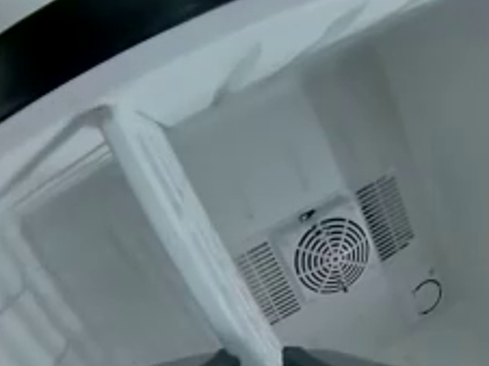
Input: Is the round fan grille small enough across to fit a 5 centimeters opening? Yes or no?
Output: No
